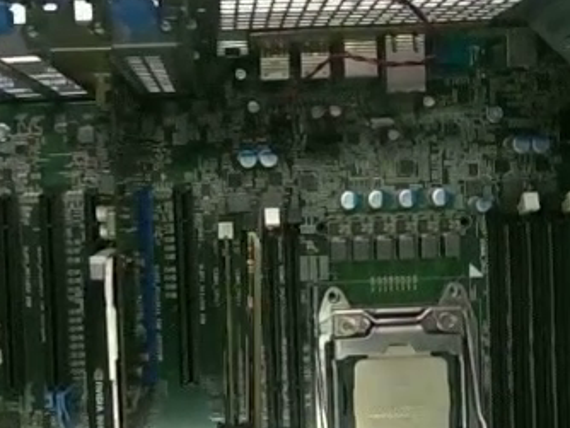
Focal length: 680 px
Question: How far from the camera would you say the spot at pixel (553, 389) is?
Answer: 32.8 cm

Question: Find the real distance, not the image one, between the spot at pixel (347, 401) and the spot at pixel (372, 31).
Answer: 16.6 cm

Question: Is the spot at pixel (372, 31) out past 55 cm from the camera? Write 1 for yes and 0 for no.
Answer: 0

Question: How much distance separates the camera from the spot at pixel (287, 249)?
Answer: 31.4 cm

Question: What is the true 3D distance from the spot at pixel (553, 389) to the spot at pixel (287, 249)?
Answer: 14.0 cm

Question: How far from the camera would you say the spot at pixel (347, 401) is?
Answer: 31.7 cm

